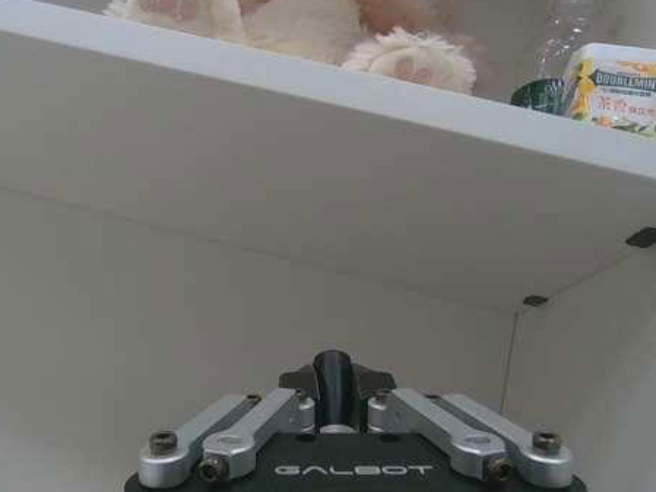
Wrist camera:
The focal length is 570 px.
1. What distance separates the shelf board located at column 285, row 146 from the surface at column 202, row 247?
20.9 centimeters
2. the depth at the surface at column 348, row 89?
22.6 centimeters
3. Give me the depth of the surface at column 430, row 295.
45.0 centimeters
4. Which one's nearer, the shelf board located at column 285, row 146 or the surface at column 647, row 151?
The surface at column 647, row 151
5. Depth reading at the surface at column 139, row 387?
42.2 centimeters
6. Now determine: the surface at column 500, row 389 or the surface at column 574, row 203, which is farther from the camera?
The surface at column 500, row 389
7. What's the range from the camera to the surface at column 202, row 247?
45.5 centimeters
